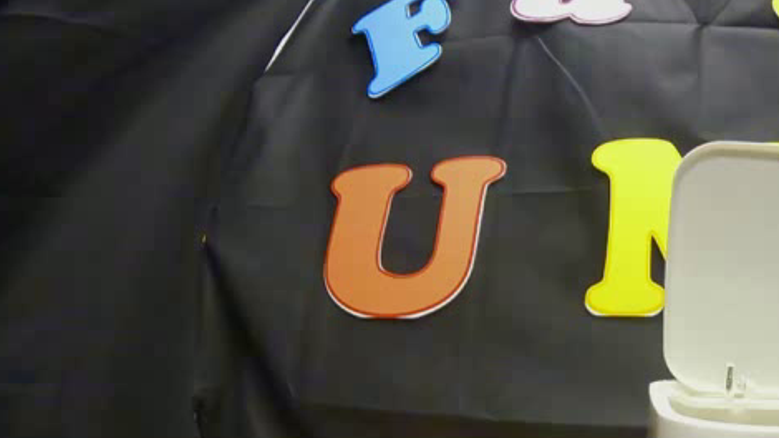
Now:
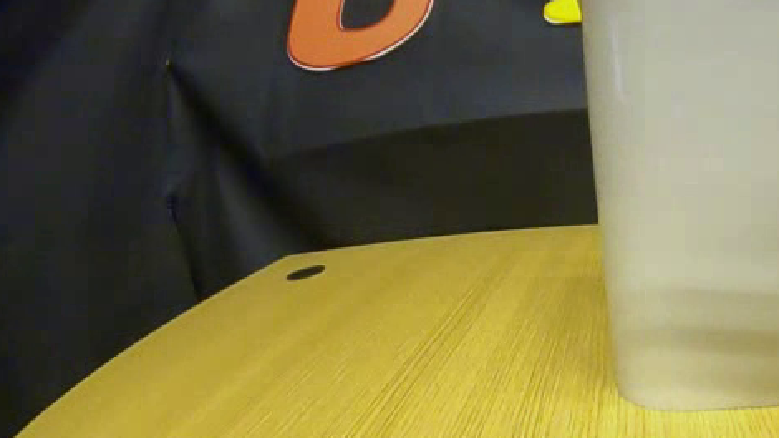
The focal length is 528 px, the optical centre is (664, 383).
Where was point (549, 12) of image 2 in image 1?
[590, 300]
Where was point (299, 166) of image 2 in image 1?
[330, 418]
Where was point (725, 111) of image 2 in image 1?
out of view
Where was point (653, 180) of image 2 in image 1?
out of view
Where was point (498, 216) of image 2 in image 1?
out of view
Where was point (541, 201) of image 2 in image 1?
out of view
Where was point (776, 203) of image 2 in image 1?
out of view
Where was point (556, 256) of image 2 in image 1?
out of view
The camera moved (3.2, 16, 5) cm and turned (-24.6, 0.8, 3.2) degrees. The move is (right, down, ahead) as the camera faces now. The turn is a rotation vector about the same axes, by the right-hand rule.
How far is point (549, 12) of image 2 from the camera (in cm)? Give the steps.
Match in image 1: (590, 300)
Lens distortion: too large to triangulate
Depth by eye ≈ 50.7 cm
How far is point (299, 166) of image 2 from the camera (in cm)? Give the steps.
Match in image 1: (330, 418)
Lens distortion: too large to triangulate
Depth by eye ≈ 56.5 cm
